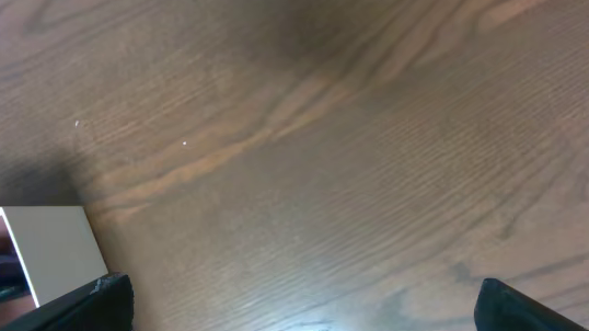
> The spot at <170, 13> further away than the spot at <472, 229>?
yes
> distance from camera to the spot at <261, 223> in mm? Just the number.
347
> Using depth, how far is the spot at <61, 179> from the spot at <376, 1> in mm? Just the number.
375
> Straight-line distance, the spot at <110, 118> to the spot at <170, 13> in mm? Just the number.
129
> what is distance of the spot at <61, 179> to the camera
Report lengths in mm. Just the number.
379
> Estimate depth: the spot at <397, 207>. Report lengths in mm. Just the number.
332
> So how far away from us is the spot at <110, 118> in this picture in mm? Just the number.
380
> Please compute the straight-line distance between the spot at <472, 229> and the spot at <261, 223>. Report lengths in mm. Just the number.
198
